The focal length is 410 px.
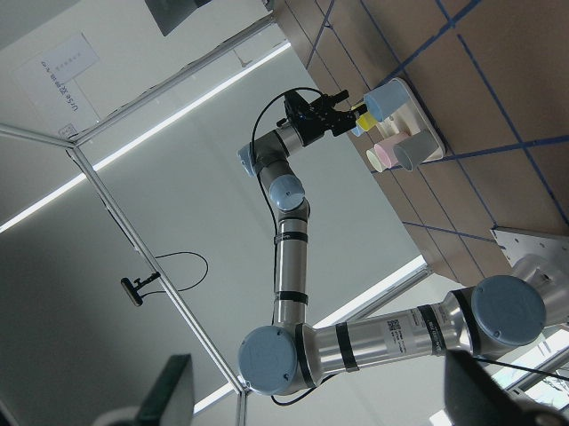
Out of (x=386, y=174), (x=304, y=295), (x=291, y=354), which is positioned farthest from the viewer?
(x=386, y=174)

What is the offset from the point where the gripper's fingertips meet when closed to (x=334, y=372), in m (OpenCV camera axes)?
(0.070, 0.231, 0.576)

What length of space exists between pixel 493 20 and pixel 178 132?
2.198 metres

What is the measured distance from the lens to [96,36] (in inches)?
97.53

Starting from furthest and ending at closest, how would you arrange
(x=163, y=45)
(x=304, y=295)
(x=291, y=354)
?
(x=163, y=45), (x=304, y=295), (x=291, y=354)

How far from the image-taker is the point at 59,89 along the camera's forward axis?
8.192 ft

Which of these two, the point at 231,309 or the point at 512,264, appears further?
the point at 231,309

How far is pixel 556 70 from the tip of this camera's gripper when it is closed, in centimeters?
57.0

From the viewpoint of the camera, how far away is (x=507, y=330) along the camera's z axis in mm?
653

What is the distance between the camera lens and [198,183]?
2587 millimetres

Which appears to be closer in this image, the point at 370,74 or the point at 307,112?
the point at 307,112

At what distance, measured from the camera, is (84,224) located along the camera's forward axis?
2534 millimetres

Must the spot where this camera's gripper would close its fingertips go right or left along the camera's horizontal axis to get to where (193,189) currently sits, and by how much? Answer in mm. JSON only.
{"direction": "left", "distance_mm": 617}

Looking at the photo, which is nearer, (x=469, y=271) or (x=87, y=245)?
(x=469, y=271)

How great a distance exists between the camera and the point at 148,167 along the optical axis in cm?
255.8

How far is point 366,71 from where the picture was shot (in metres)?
1.101

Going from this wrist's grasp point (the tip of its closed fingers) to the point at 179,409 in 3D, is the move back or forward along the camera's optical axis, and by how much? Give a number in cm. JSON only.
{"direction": "back", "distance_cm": 3.3}

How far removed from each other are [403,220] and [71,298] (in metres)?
2.123

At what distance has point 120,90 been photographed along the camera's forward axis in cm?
252.9

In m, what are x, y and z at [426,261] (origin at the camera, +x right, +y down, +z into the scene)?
(0.566, 0.212, 1.705)

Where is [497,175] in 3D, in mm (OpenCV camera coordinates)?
(419, -71, 828)

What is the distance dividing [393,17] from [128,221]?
1.218m

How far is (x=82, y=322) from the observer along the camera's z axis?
2.609 meters

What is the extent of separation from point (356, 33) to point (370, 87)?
16.7 centimetres

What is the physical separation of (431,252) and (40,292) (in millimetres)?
2360

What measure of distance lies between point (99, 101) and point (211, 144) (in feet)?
2.397

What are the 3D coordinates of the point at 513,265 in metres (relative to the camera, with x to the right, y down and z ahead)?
(0.527, 0.131, 0.966)
